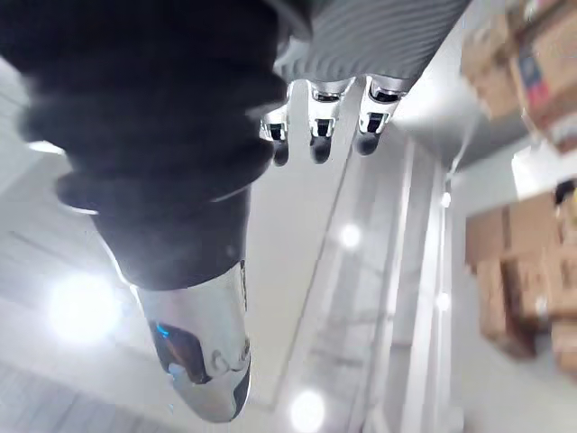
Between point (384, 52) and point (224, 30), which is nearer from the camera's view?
point (224, 30)

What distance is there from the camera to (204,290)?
0.069m

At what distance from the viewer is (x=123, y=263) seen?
2.51 inches

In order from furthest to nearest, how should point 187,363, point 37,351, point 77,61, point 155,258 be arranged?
point 37,351 → point 187,363 → point 155,258 → point 77,61

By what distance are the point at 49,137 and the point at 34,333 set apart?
1471 mm

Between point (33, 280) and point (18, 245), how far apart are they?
17.3cm

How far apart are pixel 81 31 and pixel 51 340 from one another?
4.803 ft

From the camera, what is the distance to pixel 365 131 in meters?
0.135

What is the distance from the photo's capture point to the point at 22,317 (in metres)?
1.098

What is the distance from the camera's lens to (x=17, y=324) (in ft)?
3.559

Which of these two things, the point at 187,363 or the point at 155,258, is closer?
the point at 155,258

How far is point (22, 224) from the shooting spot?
4.008 feet

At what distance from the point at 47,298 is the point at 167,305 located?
1.459 meters

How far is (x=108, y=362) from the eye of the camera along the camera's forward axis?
1.130m

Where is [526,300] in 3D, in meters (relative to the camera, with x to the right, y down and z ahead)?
(1.097, 0.340, 1.239)

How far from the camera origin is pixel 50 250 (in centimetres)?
121.4

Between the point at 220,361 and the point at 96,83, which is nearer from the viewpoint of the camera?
the point at 96,83

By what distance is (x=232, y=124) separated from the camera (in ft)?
0.175

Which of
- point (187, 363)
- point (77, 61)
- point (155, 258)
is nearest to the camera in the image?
point (77, 61)

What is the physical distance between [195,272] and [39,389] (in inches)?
57.75

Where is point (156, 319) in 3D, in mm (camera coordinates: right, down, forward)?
(-33, 25, 74)

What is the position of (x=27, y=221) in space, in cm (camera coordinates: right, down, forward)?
(-113.0, -1.5, 122.9)

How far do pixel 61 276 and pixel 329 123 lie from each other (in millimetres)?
1450
